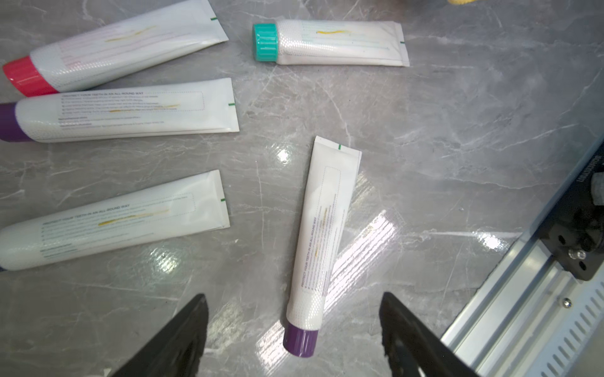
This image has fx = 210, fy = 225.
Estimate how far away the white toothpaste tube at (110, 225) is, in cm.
15.4
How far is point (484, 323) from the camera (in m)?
0.22
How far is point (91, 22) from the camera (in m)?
0.19
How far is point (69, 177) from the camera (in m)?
0.18
